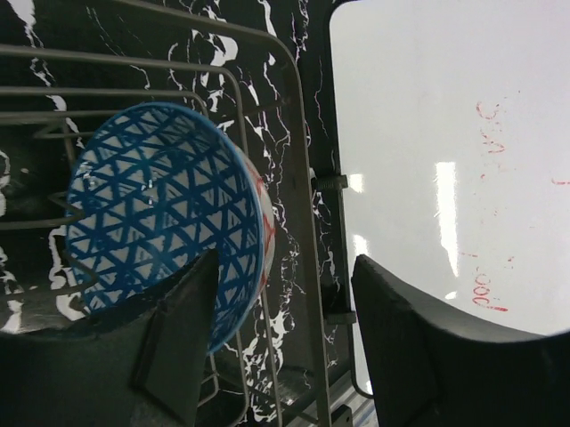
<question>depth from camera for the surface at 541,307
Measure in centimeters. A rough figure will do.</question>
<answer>36 centimeters</answer>
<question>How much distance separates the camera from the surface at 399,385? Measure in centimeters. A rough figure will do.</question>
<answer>9 centimeters</answer>
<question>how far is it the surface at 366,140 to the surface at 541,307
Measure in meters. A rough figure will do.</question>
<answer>0.25 meters</answer>
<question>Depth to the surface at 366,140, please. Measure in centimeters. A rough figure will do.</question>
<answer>34 centimeters</answer>
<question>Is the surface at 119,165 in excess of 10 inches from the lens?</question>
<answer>no</answer>
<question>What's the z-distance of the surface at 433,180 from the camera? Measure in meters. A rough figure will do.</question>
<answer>0.34 meters</answer>
